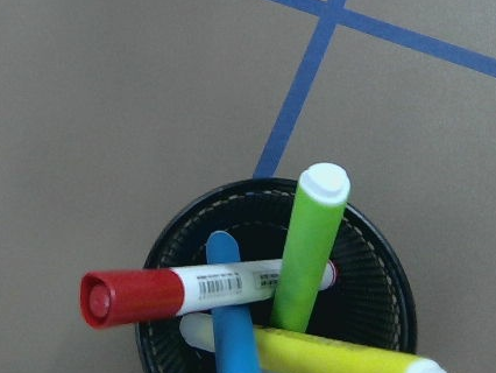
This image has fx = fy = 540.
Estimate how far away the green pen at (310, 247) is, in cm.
17.6
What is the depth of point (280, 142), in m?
0.285
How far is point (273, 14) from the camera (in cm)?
30.6
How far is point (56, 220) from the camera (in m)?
0.287
